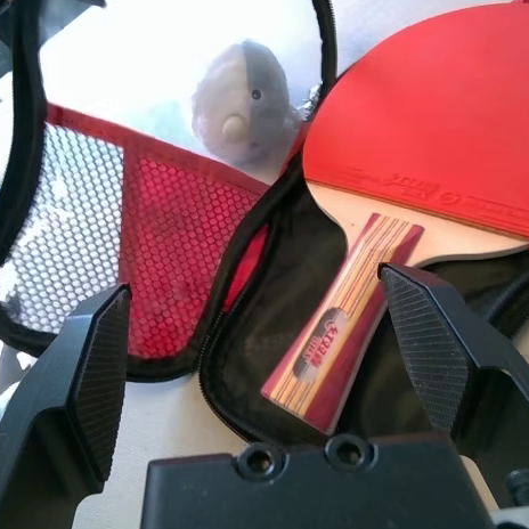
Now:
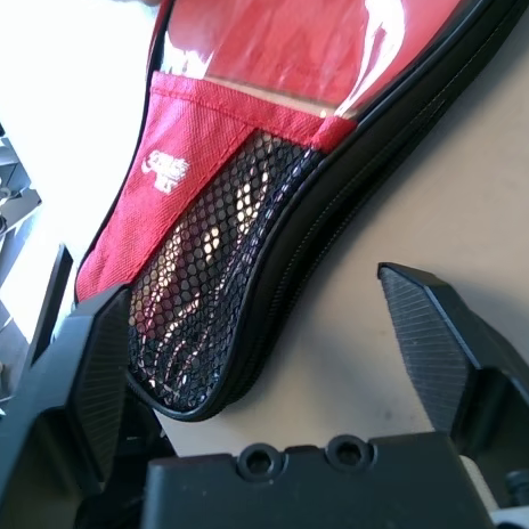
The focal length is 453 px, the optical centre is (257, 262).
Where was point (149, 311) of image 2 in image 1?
hidden
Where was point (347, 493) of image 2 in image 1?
on the gripper
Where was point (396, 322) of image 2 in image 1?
on the gripper
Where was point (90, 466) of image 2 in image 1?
on the gripper
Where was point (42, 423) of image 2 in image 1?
on the gripper
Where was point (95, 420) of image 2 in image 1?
on the gripper
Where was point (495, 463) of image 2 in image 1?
on the gripper
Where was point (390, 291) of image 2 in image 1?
on the gripper
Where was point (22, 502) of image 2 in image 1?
on the gripper
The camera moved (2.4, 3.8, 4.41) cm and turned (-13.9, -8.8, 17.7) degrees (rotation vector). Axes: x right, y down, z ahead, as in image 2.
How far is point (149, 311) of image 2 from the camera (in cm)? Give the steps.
Match in image 1: hidden, so can't triangulate
Estimated depth ≈ 19.1 cm
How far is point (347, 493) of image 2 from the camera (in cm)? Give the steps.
Match in image 1: it moves with the camera, so can't triangulate
Estimated depth ≈ 5.6 cm
